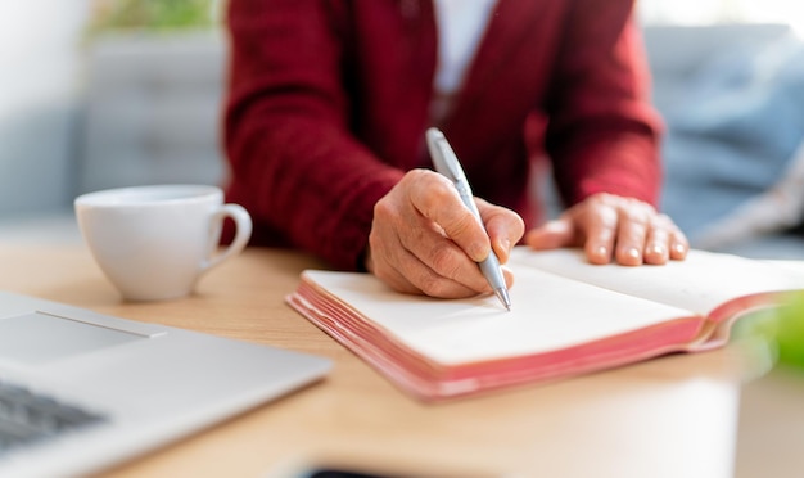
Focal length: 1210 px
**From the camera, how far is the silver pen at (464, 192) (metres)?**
0.740 m from the camera.

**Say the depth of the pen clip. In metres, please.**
I'd say 0.780 m.

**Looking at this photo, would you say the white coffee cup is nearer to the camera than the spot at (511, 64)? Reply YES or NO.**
YES.

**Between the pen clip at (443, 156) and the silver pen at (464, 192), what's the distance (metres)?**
My estimate is 0.048 m.

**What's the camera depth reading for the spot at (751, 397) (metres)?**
I'd say 0.572 m.

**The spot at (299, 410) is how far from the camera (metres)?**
Approximately 0.576 m.

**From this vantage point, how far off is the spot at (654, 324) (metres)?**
About 0.639 m.

